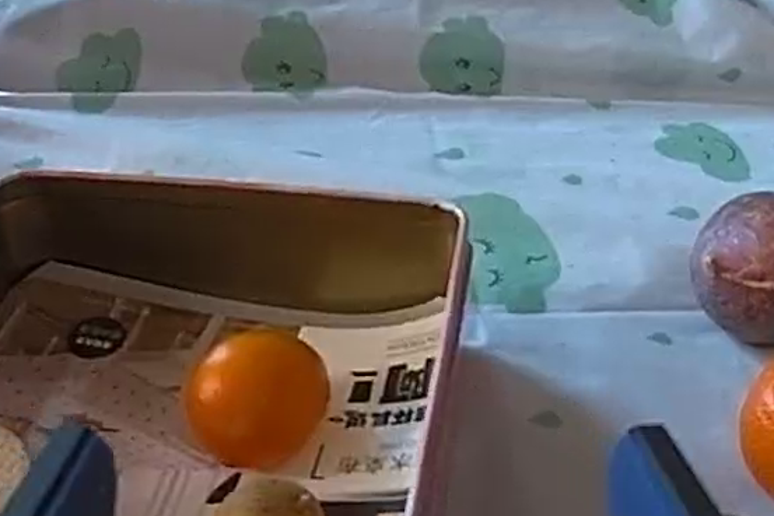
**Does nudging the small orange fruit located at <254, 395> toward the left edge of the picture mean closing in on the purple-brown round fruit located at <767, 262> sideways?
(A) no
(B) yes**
(A)

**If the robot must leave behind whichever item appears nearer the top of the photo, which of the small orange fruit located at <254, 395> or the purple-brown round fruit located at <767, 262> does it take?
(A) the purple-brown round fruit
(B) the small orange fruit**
(B)

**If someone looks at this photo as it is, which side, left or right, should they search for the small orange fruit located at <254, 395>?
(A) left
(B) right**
(A)

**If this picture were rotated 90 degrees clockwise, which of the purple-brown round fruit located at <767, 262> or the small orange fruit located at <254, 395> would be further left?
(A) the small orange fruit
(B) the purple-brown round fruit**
(A)

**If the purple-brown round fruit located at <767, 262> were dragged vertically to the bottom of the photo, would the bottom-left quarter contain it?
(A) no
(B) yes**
(A)

